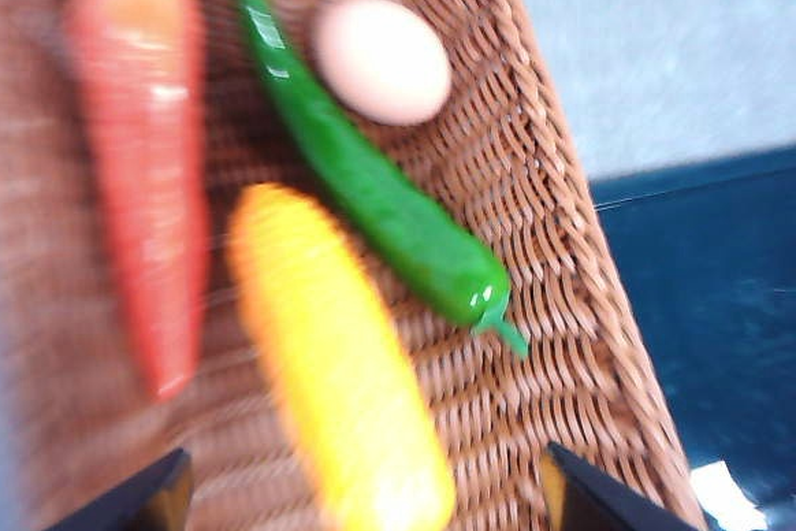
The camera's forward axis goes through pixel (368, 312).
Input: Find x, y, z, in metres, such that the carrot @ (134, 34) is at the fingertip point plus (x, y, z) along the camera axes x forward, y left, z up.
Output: 0.084, 0.078, 0.122
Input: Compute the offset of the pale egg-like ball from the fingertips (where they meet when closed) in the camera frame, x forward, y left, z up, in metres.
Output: 0.118, -0.004, 0.128
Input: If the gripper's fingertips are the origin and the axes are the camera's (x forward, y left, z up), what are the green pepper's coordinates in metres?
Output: 0.103, -0.030, 0.045
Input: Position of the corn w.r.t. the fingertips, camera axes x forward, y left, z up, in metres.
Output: 0.079, 0.012, 0.013
